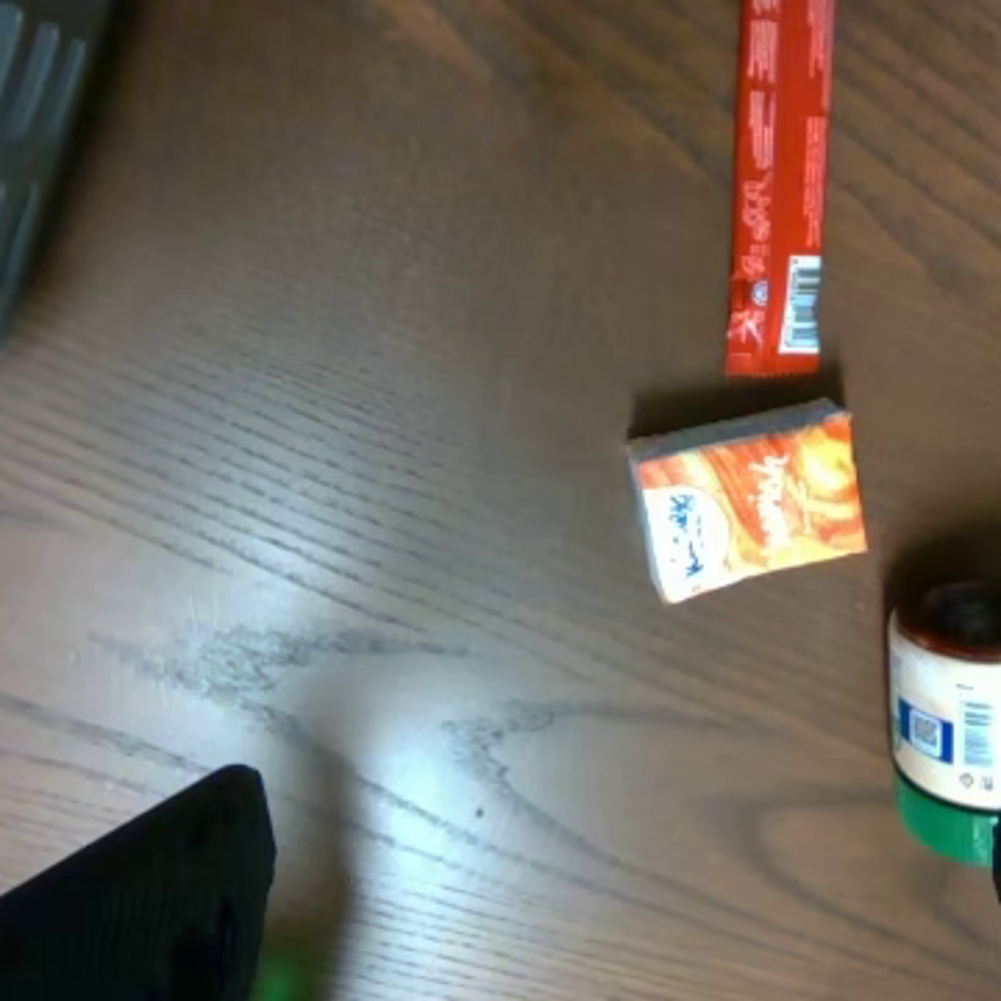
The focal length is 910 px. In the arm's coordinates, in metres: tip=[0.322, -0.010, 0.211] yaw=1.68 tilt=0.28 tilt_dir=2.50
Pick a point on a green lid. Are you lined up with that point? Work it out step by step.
Green lid: pixel (949, 829)
Going straight down, the gripper lands at: (497, 438)
Gap right in the picture ≈ 0.153 m
Gap up in the picture ≈ -0.135 m
Picture right, in the arm's axes = (cos(yaw), sin(yaw)) = (cos(1.68), sin(1.68)) = (-0.109, 0.994)
Picture up, in the arm's axes = (-sin(yaw), cos(yaw)) = (-0.994, -0.109)
Move = gap right × picture right + gap up × picture up = 0.153 × (-0.109, 0.994) + (-0.135) × (-0.994, -0.109) = (0.118, 0.167) m
New position = tip + move = (0.322, -0.010) + (0.118, 0.167) = (0.440, 0.157) m
Distance to move = √(0.118² + 0.167²) = 0.204 m
Lined up (within 0.02 m)? 0.204 ≥ 0.02, so no
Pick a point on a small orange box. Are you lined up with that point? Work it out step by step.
Small orange box: pixel (746, 485)
Going straight down, the gripper lands at: (497, 438)
Gap right in the picture ≈ 0.077 m
Gap up in the picture ≈ -0.010 m
Picture right, in the arm's axes = (cos(yaw), sin(yaw)) = (cos(1.68), sin(1.68)) = (-0.109, 0.994)
Picture up, in the arm's axes = (-sin(yaw), cos(yaw)) = (-0.994, -0.109)
Move = gap right × picture right + gap up × picture up = 0.077 × (-0.109, 0.994) + (-0.010) × (-0.994, -0.109) = (0.002, 0.078) m
New position = tip + move = (0.322, -0.010) + (0.002, 0.078) = (0.324, 0.068) m
Distance to move = √(0.002² + 0.078²) = 0.078 m
Lined up (within 0.02 m)? 0.078 ≥ 0.02, so no
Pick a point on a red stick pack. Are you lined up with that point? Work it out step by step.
Red stick pack: pixel (766, 101)
Going straight down, the gripper lands at: (497, 438)
Gap right in the picture ≈ 0.085 m
Gap up in the picture ≈ 0.108 m
Picture right, in the arm's axes = (cos(yaw), sin(yaw)) = (cos(1.68), sin(1.68)) = (-0.109, 0.994)
Picture up, in the arm's axes = (-sin(yaw), cos(yaw)) = (-0.994, -0.109)
Move = gap right × picture right + gap up × picture up = 0.085 × (-0.109, 0.994) + 0.108 × (-0.994, -0.109) = (-0.117, 0.073) m
New position = tip + move = (0.322, -0.010) + (-0.117, 0.073) = (0.205, 0.063) m
Distance to move = √((-0.117)² + 0.073²) = 0.138 m
Lined up (within 0.02 m)? 0.138 ≥ 0.02, so no
